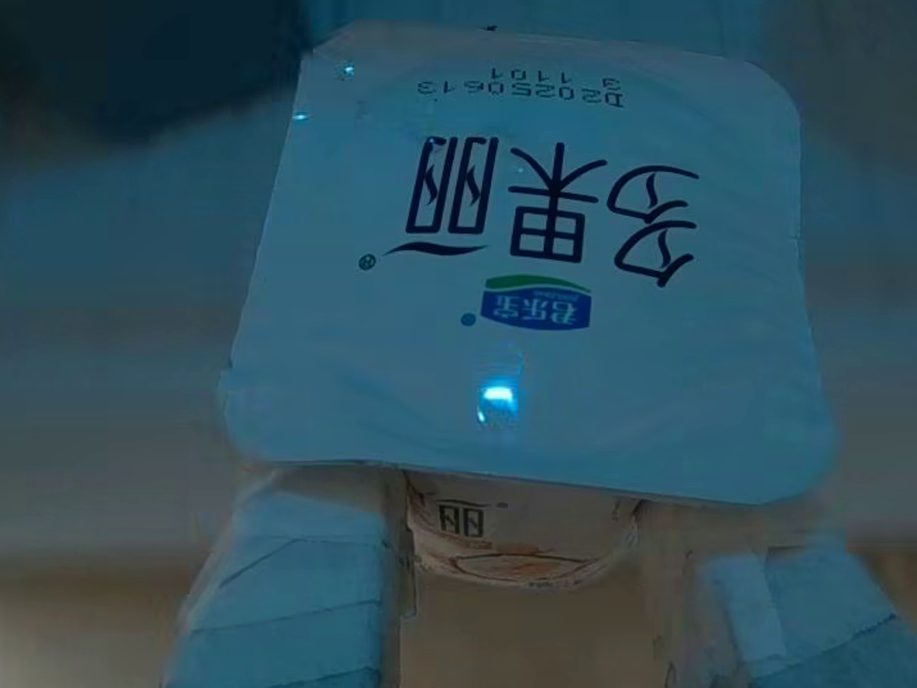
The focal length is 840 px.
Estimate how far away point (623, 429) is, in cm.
8.7
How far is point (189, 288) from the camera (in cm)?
23.7
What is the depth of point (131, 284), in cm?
24.0
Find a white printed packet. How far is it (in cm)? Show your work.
Location: (523, 311)
Edge pixels: (263, 235), (802, 287)
Size in pixels = sqrt((802 - 263)^2 + (287 - 235)^2) = 542 px
True size ≈ 6.3 cm
Depth = focal length * true size / size in pixels = 840 * 6.3 / 542 = 9.8 cm
